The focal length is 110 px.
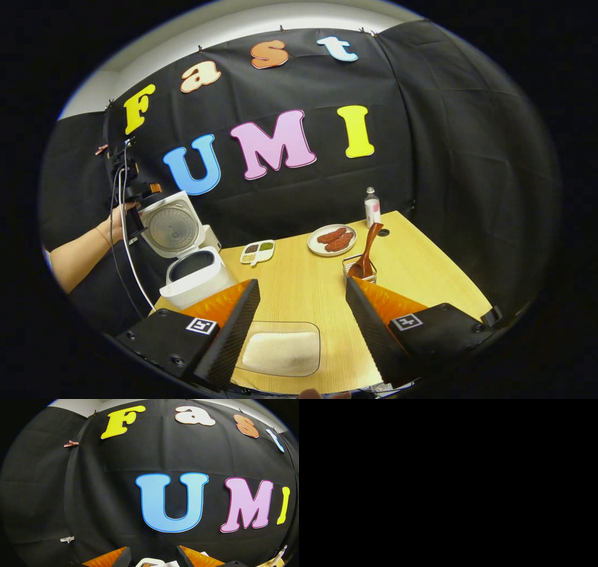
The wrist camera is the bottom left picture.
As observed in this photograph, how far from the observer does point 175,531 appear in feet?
1.358

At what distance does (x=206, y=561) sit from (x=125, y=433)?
0.703m

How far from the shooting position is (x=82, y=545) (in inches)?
19.09

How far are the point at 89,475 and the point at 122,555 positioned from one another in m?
0.597

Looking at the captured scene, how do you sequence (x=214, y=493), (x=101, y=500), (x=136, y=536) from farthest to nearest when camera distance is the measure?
(x=101, y=500)
(x=136, y=536)
(x=214, y=493)

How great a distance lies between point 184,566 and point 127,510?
0.447 meters

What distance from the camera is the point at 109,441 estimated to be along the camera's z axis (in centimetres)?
59.5

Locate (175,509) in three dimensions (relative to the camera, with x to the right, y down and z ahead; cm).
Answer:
(11.5, 12.9, 43.4)

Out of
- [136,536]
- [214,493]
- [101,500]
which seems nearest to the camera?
[214,493]

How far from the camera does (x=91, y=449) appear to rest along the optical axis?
608 millimetres

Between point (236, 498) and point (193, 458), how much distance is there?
0.967 feet

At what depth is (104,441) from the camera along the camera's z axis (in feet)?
1.994

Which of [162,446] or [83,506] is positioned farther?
[83,506]

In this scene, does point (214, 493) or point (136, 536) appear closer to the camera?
point (214, 493)

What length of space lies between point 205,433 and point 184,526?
0.542m

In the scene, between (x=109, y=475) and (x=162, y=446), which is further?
(x=109, y=475)

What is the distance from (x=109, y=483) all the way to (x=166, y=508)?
1.111 ft

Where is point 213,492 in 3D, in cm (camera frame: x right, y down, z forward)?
(28.0, 3.6, 39.8)

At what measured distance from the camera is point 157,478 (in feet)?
1.571

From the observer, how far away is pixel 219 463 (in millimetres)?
408

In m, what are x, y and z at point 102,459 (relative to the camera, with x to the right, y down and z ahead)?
(-0.279, -0.174, 0.586)

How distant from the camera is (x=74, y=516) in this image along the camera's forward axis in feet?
1.736

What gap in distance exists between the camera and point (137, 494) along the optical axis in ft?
1.623
